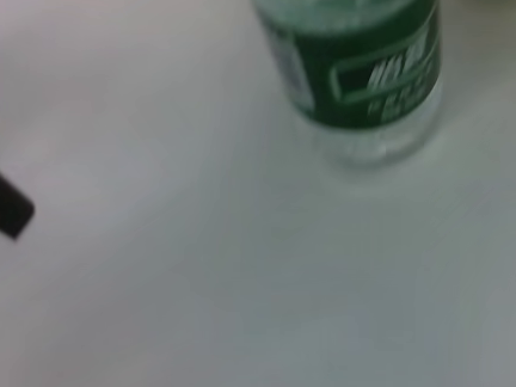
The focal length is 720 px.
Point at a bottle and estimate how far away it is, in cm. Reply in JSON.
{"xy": [349, 14], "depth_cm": 20.1}
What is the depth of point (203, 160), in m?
0.29
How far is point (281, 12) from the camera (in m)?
0.20
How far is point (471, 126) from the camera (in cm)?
27.9
